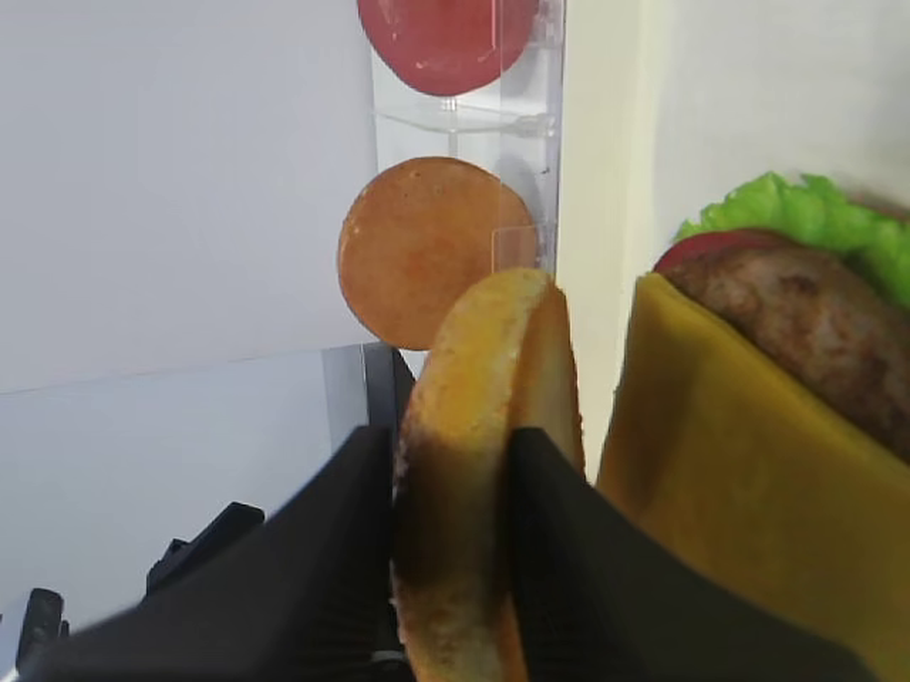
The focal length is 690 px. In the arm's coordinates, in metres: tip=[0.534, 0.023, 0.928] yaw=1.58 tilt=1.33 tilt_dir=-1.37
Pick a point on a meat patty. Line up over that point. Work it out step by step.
Meat patty: at (811, 320)
Going straight down, the gripper lands at: (768, 410)
Error right in the picture ≈ -0.002 m
Error up in the picture ≈ 0.018 m
Picture right, in the arm's axes = (cos(yaw), sin(yaw)) = (cos(1.58), sin(1.58)) = (-0.009, 1.000)
Picture up, in the arm's axes = (-sin(yaw), cos(yaw)) = (-1.000, -0.009)
Move = error right × picture right + error up × picture up = -0.002 × (-0.009, 1.000) + 0.018 × (-1.000, -0.009) = (-0.018, -0.002) m
Target = tip + move = (0.534, 0.023) + (-0.018, -0.002) = (0.516, 0.021) m
Distance to move = √((-0.018)² + (-0.002)²) = 0.018 m
Lined up already (within 0.02 m)? 0.018 < 0.02, so yes
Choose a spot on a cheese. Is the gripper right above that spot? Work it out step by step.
Cheese: at (725, 455)
Going straight down, the gripper lands at: (768, 410)
Error right in the picture ≈ -0.005 m
Error up in the picture ≈ -0.017 m
Picture right, in the arm's axes = (cos(yaw), sin(yaw)) = (cos(1.58), sin(1.58)) = (-0.009, 1.000)
Picture up, in the arm's axes = (-sin(yaw), cos(yaw)) = (-1.000, -0.009)
Move = error right × picture right + error up × picture up = -0.005 × (-0.009, 1.000) + (-0.017) × (-1.000, -0.009) = (0.017, -0.005) m
Target = tip + move = (0.534, 0.023) + (0.017, -0.005) = (0.551, 0.018) m
Distance to move = √(0.017² + (-0.005)²) = 0.018 m
Lined up (within 0.02 m)? 0.018 < 0.02, so yes
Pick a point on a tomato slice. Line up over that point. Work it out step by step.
Tomato slice: at (711, 246)
Going straight down, the gripper lands at: (768, 410)
Error right in the picture ≈ -0.040 m
Error up in the picture ≈ 0.014 m
Picture right, in the arm's axes = (cos(yaw), sin(yaw)) = (cos(1.58), sin(1.58)) = (-0.009, 1.000)
Picture up, in the arm's axes = (-sin(yaw), cos(yaw)) = (-1.000, -0.009)
Move = error right × picture right + error up × picture up = -0.040 × (-0.009, 1.000) + 0.014 × (-1.000, -0.009) = (-0.014, -0.040) m
Target = tip + move = (0.534, 0.023) + (-0.014, -0.040) = (0.520, -0.017) m
Distance to move = √((-0.014)² + (-0.040)²) = 0.042 m
Lined up already (within 0.02 m)? 0.042 ≥ 0.02, so no
